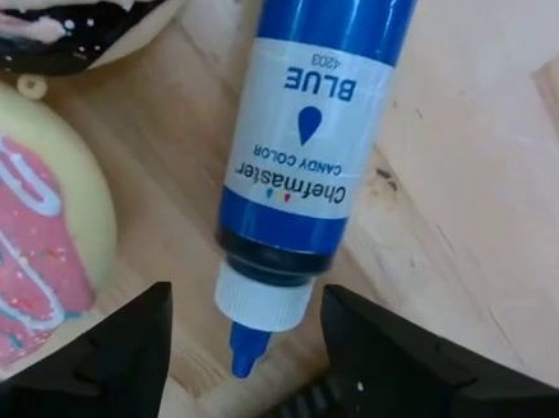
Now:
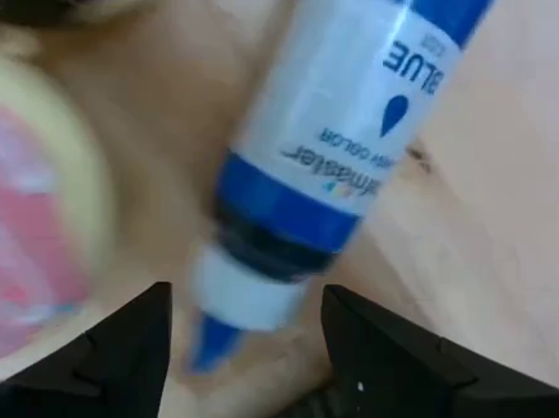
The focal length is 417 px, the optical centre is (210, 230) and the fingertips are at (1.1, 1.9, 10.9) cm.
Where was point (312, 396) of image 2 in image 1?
[299, 396]
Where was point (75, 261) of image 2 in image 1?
[82, 272]
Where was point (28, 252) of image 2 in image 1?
[39, 265]
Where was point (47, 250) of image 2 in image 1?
[56, 263]
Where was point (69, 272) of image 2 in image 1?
[76, 281]
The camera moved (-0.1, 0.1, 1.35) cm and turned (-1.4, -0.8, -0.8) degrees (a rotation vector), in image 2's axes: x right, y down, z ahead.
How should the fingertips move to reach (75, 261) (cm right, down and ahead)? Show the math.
Same point in image 1: (82, 272)
Lens distortion: small
Without the rotation = (82, 272) rotated by (1.4, 0.8, 0.8) degrees = (88, 260)
Parallax in x = 88 − 75 = 13 px
Pixels from centre = 88 − 210 = -122 px
Depth = (focal length × move right − pixels from centre × move ahead) ÷ parallax = (417 × (-0.1) − (-122) × 1.35) ÷ 13 = (-41.7 − (-164.7)) ÷ 13 = 123 ÷ 13 = 9.5 cm
Right of the camera = (x − centre x) × depth ÷ focal length = (75 − 210) × 9.5 ÷ 417 = -3.1 cm
Down from the camera = (y − centre y) × depth ÷ focal length = (261 − 230) × 9.5 ÷ 417 = 0.7 cm
From the fingertips = (right, down, depth) − fingertips = (-3.1, 0.7, 9.5) − (1.1, 1.9, 10.9) = (-4.2, -1.2, -1.4) cm
Between the fingers? maybe
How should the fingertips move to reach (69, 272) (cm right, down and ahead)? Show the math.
Same point in image 1: (76, 281)
Lens distortion: small
Without the rotation = (76, 281) rotated by (1.4, 0.8, 0.8) degrees = (82, 269)
Parallax in x = 82 − 69 = 13 px
Pixels from centre = 82 − 210 = -128 px
Depth = (focal length × move right − pixels from centre × move ahead) ÷ parallax = (417 × (-0.1) − (-128) × 1.35) ÷ 13 = (-41.7 − (-172.8)) ÷ 13 = 131.1 ÷ 13 = 10.1 cm
Right of the camera = (x − centre x) × depth ÷ focal length = (69 − 210) × 10.1 ÷ 417 = -3.4 cm
Down from the camera = (y − centre y) × depth ÷ focal length = (272 − 230) × 10.1 ÷ 417 = 1.0 cm
From the fingertips = (right, down, depth) − fingertips = (-3.4, 1.0, 10.1) − (1.1, 1.9, 10.9) = (-4.5, -0.9, -0.8) cm
Between the fingers? maybe
